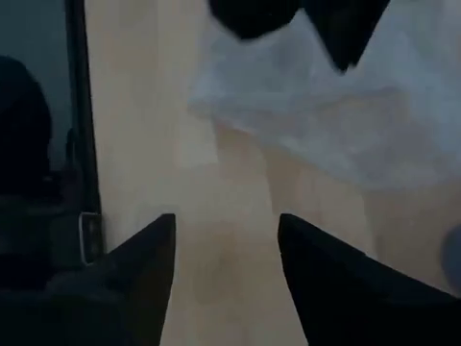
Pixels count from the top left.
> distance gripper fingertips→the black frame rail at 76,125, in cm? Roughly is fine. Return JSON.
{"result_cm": 25}
